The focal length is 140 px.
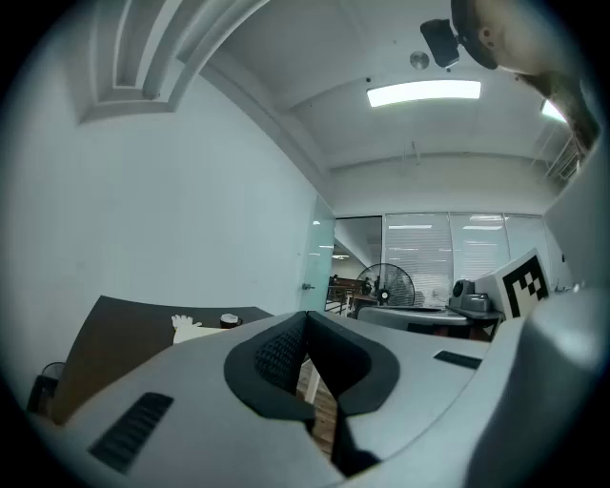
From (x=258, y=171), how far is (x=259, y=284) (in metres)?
1.20

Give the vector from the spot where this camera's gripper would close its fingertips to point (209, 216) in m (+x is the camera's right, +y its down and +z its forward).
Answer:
(-0.774, -0.260, 0.886)

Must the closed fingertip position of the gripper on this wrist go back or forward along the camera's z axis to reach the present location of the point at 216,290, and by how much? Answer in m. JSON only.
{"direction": "forward", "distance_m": 0.934}

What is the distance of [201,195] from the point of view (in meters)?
0.93

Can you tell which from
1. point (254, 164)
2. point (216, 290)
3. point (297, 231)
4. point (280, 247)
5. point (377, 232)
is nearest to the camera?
point (216, 290)

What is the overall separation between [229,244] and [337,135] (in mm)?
2913

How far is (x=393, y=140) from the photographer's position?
234.6 centimetres

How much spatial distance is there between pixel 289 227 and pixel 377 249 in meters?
2.31

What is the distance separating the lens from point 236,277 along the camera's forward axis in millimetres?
1210

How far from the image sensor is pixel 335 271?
3.79m

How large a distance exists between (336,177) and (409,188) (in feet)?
5.59

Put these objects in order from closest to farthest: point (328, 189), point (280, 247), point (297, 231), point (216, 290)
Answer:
point (216, 290), point (280, 247), point (297, 231), point (328, 189)

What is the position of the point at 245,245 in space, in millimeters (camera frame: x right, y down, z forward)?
(-580, 21, 1295)

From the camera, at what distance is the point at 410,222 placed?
2396mm

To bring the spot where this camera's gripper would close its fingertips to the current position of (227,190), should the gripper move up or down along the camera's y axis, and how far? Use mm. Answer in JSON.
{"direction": "up", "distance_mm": 513}

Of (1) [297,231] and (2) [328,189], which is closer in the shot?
(1) [297,231]

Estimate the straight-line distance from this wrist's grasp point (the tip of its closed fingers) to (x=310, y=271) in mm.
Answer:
2210

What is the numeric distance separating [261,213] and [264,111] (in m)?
1.62

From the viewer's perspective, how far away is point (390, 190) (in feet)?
8.84

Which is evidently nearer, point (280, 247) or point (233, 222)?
point (233, 222)

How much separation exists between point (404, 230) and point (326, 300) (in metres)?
2.05

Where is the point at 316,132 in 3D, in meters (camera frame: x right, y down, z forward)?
(0.196, -2.231, 2.499)

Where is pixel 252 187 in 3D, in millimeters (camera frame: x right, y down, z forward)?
(-550, -560, 1340)

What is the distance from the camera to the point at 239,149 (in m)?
1.18

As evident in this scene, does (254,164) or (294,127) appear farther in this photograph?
(294,127)

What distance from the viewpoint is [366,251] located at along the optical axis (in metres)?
3.43

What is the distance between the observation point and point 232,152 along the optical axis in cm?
111.1
